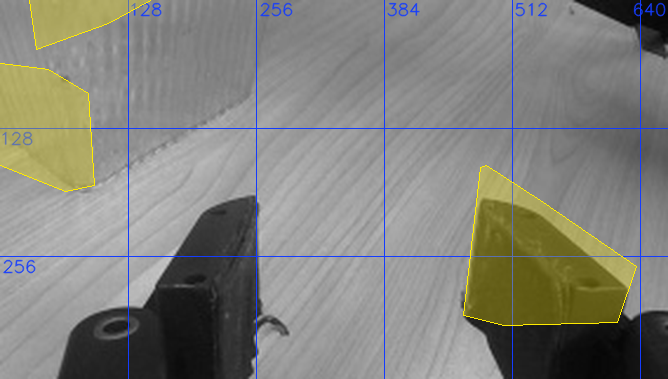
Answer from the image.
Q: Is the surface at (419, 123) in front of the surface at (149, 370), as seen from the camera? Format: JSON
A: {"result": false}
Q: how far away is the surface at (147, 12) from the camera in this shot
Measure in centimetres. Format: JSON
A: {"result_cm": 16.3}
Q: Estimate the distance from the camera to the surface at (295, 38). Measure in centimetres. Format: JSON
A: {"result_cm": 30.0}
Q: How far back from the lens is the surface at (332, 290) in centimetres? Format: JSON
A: {"result_cm": 18.5}
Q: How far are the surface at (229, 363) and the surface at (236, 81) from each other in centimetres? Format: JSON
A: {"result_cm": 17.4}
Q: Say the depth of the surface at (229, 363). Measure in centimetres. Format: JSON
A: {"result_cm": 7.9}
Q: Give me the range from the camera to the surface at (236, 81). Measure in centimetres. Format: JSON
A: {"result_cm": 23.3}
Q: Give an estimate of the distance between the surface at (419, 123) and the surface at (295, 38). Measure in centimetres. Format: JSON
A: {"result_cm": 9.0}
